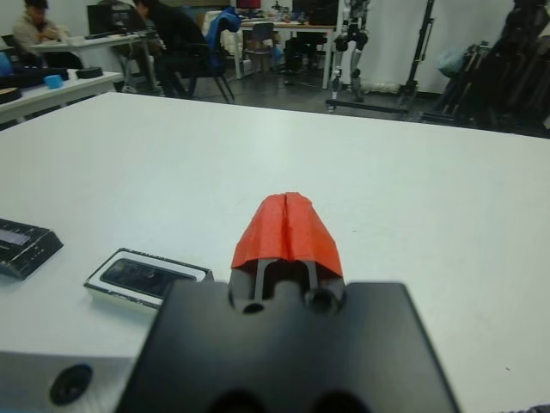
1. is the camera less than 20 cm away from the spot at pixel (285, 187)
No
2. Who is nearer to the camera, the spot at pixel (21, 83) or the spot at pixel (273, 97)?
The spot at pixel (21, 83)
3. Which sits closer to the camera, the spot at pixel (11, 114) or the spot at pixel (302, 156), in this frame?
The spot at pixel (302, 156)
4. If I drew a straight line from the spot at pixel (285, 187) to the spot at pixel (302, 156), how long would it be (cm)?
10.6 cm
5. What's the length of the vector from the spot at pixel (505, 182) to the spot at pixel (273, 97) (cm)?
307.5 cm
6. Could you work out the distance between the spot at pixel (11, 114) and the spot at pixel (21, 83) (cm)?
24.1 cm
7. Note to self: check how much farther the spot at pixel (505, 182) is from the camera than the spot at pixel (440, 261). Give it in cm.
11.9 cm
